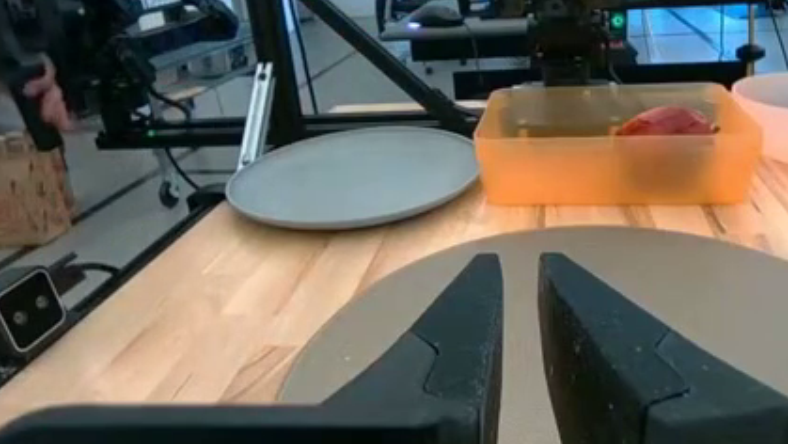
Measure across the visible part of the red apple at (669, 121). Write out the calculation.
Actual size ~ 7.9 cm
Opposite edges: (627, 121), (711, 121)
Size in pixels = 711 - 627 = 84 px
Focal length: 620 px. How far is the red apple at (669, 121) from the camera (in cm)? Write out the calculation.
Distance from the camera = focal length * actual size / size in pixels = 620 * 7.9 / 84 = 58.3 cm
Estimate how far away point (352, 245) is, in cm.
52.2
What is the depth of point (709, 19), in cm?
131.0
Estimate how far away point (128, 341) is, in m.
0.410
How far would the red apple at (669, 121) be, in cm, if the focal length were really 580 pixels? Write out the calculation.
Distance from the camera = focal length * actual size / size in pixels = 580 * 7.9 / 84 = 54.5 cm
